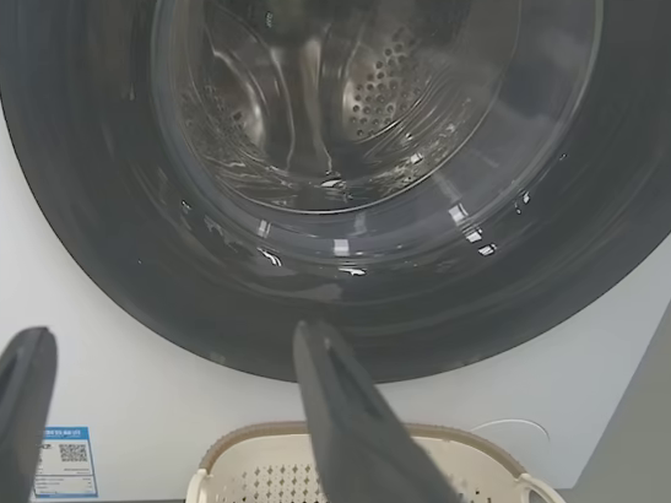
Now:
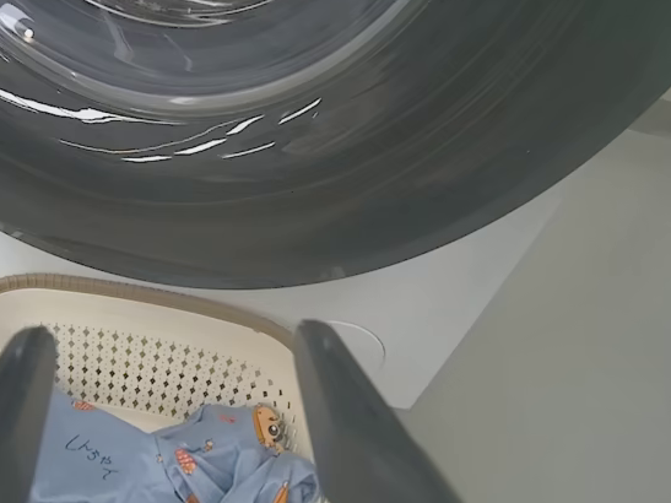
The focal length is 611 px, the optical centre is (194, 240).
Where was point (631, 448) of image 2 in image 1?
out of view
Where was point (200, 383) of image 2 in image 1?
hidden
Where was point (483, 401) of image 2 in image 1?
[633, 470]
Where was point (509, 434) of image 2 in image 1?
[667, 495]
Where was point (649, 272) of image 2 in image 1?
out of view
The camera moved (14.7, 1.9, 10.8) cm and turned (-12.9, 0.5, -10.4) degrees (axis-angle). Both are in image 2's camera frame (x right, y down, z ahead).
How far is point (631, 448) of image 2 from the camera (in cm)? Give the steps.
Match in image 1: out of view, so can't triangulate
Depth ≈ 58.0 cm
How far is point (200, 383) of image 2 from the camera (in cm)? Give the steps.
Match in image 1: hidden, so can't triangulate
Depth ≈ 49.7 cm
